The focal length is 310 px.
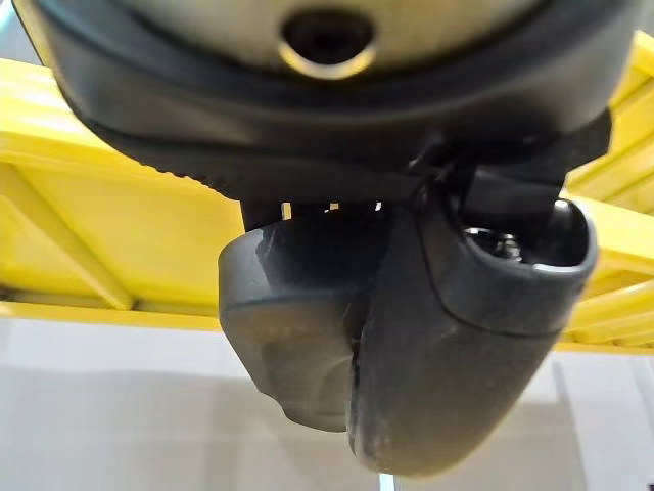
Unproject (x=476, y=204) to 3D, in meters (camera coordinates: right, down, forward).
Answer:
(0.030, -0.012, 0.068)

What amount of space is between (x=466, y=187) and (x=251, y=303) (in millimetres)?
72

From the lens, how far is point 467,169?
6.5cm

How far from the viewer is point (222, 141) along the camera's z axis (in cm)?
6.3

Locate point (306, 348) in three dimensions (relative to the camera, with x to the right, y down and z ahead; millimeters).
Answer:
(-12, 32, 111)

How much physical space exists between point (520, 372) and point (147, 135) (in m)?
0.097

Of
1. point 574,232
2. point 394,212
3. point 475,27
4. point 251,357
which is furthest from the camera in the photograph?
point 251,357

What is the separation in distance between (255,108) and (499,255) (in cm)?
5.7

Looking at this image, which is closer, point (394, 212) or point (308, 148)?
point (308, 148)

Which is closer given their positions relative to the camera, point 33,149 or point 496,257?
point 496,257

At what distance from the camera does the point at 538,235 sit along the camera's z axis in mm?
69

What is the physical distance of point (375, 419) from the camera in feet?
0.315

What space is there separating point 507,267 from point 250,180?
0.060 m

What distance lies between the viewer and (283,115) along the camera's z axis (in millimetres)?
56

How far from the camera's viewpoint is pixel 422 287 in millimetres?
74

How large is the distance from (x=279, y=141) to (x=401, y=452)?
97 mm

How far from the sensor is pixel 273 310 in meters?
0.100

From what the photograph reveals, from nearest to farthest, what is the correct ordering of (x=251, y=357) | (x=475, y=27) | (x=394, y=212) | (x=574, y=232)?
(x=475, y=27), (x=574, y=232), (x=394, y=212), (x=251, y=357)

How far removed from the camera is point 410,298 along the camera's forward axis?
77 mm

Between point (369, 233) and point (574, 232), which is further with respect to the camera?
point (369, 233)

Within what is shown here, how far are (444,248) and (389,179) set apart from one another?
2.0 cm

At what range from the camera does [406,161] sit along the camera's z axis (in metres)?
0.069

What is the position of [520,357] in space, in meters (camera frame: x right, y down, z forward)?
(0.042, 0.023, 0.072)
